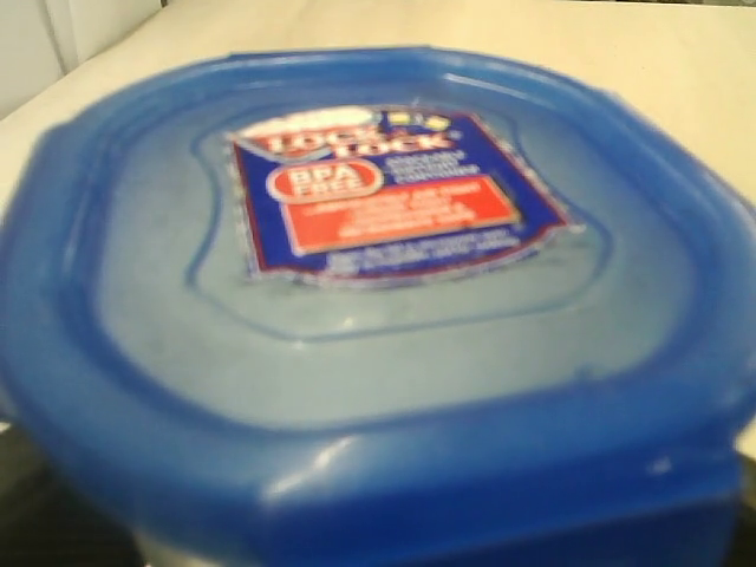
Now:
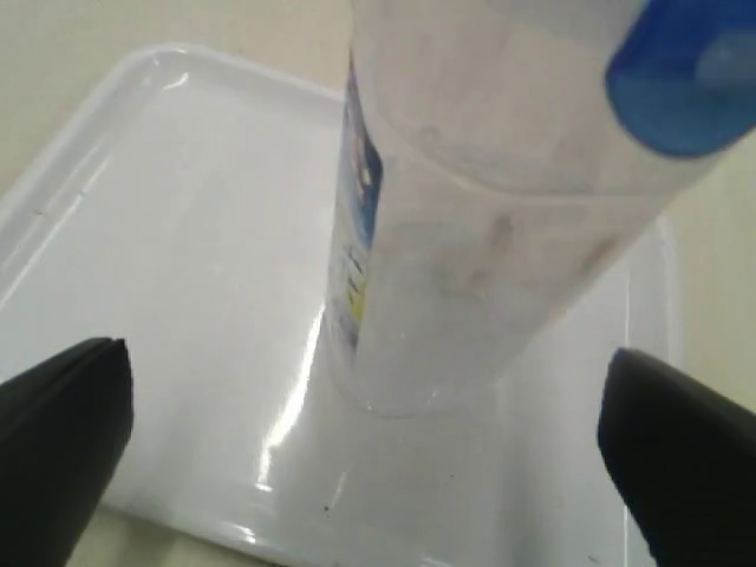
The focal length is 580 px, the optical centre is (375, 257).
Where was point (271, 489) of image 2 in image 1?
out of view
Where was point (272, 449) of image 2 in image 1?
out of view
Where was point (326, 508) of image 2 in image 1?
out of view
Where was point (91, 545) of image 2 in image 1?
out of view
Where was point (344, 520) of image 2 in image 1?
out of view
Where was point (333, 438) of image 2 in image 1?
out of view
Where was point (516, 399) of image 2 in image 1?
out of view
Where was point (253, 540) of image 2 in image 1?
out of view
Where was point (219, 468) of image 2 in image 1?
out of view
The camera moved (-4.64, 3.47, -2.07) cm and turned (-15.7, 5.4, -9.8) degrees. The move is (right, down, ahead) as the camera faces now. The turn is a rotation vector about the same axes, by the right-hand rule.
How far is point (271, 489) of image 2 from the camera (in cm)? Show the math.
Same point in image 1: out of view, so can't triangulate
Depth by eye: about 18.8 cm
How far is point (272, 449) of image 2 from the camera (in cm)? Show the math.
Same point in image 1: out of view, so can't triangulate
Depth by eye: about 19.5 cm
